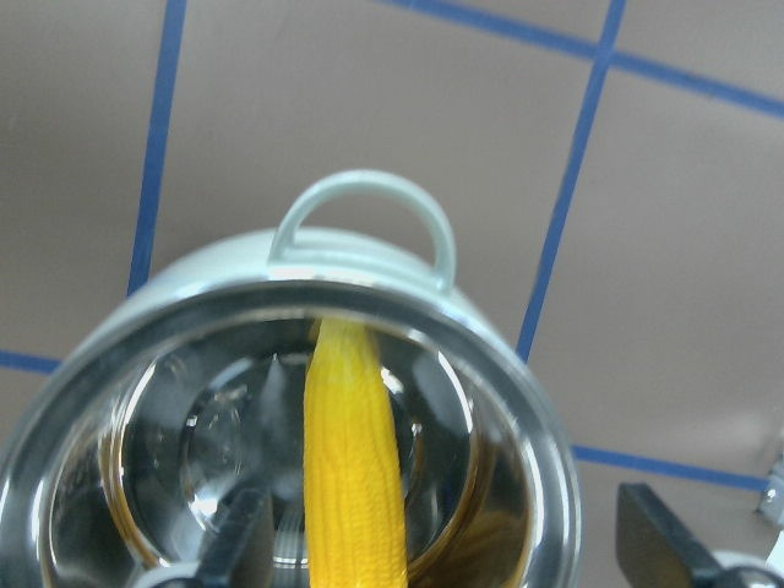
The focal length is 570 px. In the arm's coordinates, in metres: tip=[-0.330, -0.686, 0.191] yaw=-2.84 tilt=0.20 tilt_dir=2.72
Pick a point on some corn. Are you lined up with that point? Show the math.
Corn: at (355, 520)
Spot straight below the gripper: (386, 363)
Offset right in the image ≈ -0.018 m
Offset up in the image ≈ -0.070 m
Image right, in the arm's axes = (cos(yaw), sin(yaw)) = (cos(-2.84), sin(-2.84)) = (-0.955, -0.297)
Image up, in the arm's axes = (-sin(yaw), cos(yaw)) = (0.297, -0.955)
Move = offset right × image right + offset up × image up = -0.018 × (-0.955, -0.297) + (-0.070) × (0.297, -0.955) = (-0.004, 0.072) m
Target = tip + move = (-0.330, -0.686) + (-0.004, 0.072) = (-0.334, -0.614) m
Length of the move = √((-0.004)² + 0.072²) = 0.072 m
Lined up (within 0.02 m)? 0.072 ≥ 0.02, so no
